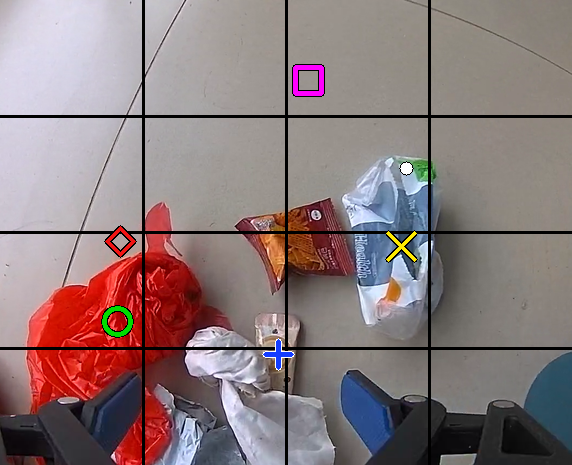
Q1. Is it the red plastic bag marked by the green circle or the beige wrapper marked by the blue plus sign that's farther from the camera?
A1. The beige wrapper.

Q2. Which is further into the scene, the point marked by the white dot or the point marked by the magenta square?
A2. The point marked by the magenta square.

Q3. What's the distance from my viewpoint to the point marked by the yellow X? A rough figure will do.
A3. Approximately 24 centimetres.

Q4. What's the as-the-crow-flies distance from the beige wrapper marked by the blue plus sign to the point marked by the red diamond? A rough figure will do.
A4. Approximately 14 centimetres.

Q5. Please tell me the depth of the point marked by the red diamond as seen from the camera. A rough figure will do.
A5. Approximately 27 centimetres.

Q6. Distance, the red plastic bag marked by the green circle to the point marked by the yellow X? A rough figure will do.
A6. Approximately 17 centimetres.

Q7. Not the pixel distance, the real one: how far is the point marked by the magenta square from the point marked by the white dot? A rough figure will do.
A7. Approximately 13 centimetres.

